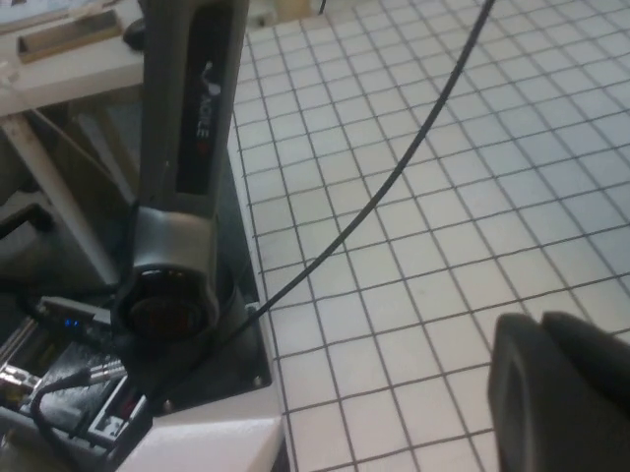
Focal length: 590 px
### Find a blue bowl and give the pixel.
I can't tell, because I don't see any blue bowl.

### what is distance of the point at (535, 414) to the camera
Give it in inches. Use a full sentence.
The estimated depth of the point at (535, 414) from the camera is 2.7 inches.

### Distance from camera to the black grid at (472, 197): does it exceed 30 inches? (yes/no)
no

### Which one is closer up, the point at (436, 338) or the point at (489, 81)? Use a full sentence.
Weighing the point at (436, 338) against the point at (489, 81) for camera distance, the nearer is the point at (436, 338).

